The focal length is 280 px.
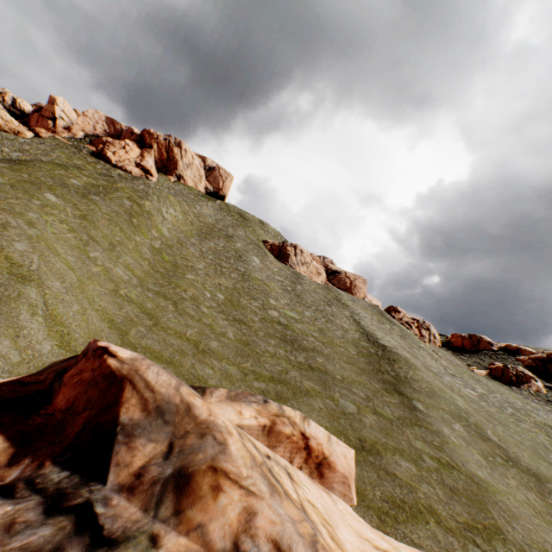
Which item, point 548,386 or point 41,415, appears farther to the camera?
point 548,386

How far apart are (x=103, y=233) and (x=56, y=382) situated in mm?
16050

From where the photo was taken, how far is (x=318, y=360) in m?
21.7

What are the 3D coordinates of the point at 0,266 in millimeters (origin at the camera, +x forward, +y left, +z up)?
(10594, 10577, 381)

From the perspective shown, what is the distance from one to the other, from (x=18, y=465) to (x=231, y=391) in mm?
5816

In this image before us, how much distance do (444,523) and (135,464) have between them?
11.6 meters

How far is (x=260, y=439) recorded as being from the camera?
29.6ft

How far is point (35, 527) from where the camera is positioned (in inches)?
169

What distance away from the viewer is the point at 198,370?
47.1ft

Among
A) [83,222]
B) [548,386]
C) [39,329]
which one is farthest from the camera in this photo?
[548,386]

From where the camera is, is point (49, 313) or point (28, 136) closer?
point (49, 313)

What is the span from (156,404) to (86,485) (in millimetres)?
1981

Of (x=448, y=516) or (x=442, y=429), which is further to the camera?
(x=442, y=429)

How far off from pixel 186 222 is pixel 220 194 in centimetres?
3971

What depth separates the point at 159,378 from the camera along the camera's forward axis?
7855 mm

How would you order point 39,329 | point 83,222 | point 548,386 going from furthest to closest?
point 548,386
point 83,222
point 39,329

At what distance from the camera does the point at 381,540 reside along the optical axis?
767 cm

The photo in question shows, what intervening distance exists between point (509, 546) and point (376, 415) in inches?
277

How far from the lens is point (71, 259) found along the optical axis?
15.0 meters

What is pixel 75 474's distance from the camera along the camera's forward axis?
5.50 m

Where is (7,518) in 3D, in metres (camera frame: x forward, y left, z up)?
(4.38, 4.27, -3.86)

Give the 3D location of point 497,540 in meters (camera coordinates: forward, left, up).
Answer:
(10.41, -8.34, -9.97)

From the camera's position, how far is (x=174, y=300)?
20.6 meters
